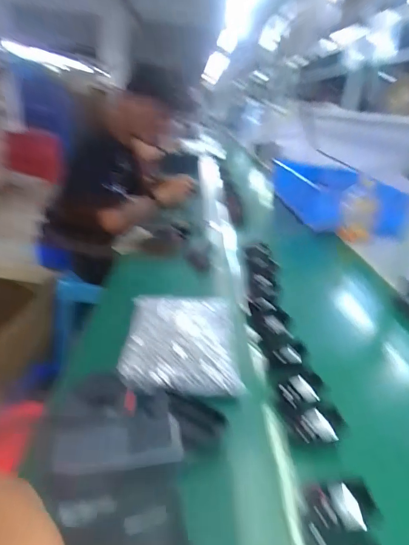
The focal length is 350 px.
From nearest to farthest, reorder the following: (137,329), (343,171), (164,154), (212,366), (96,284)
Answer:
(212,366), (137,329), (96,284), (343,171), (164,154)

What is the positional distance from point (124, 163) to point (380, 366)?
1089 mm

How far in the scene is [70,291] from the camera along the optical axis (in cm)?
142.9

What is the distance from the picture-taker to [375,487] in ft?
2.983

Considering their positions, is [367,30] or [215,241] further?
[367,30]

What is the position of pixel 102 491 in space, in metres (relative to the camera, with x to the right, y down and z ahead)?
(-0.107, 0.230, 0.371)

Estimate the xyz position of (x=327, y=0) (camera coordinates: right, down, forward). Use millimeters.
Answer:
(640, -1410, 1835)

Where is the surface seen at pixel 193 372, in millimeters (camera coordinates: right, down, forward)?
(-16, 141, 501)

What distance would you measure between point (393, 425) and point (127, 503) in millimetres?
821

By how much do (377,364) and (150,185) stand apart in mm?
1003

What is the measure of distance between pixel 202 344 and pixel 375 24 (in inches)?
97.93

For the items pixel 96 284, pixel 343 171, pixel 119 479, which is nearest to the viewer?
pixel 119 479

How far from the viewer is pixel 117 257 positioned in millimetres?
1314

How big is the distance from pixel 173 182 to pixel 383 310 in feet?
2.798

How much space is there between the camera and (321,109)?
7.302 ft

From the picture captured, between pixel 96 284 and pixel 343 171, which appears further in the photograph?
pixel 343 171

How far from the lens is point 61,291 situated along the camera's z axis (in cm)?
145.3

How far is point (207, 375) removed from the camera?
501 millimetres

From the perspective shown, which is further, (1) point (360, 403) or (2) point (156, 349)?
(1) point (360, 403)

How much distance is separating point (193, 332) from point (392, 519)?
720 mm

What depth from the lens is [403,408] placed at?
0.927 meters

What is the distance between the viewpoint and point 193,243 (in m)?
1.129

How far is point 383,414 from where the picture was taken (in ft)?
3.144
